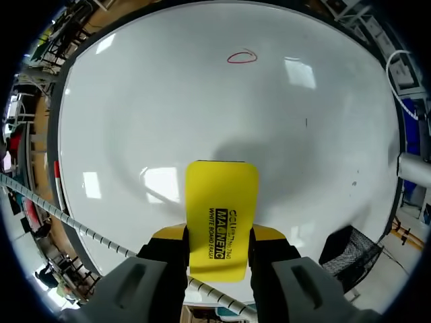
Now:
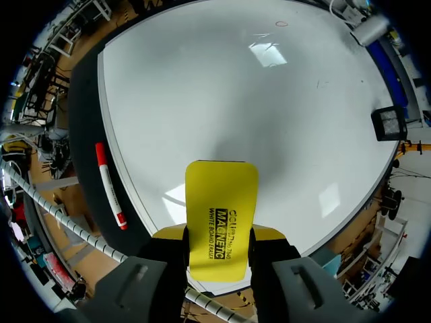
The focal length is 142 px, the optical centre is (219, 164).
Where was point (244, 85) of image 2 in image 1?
[119, 171]
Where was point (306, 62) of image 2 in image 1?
[229, 148]
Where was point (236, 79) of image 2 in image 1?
[115, 161]
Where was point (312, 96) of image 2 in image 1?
hidden
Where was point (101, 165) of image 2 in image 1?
[56, 177]
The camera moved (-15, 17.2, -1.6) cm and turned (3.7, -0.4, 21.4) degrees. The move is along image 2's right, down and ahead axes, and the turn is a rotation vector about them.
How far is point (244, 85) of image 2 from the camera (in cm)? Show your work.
Match in image 1: (119, 171)
Lens distortion: too large to triangulate
Depth by eye ≈ 16.8 cm
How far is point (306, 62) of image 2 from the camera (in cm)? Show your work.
Match in image 1: (229, 148)
Lens distortion: too large to triangulate
Depth by eye ≈ 16.6 cm
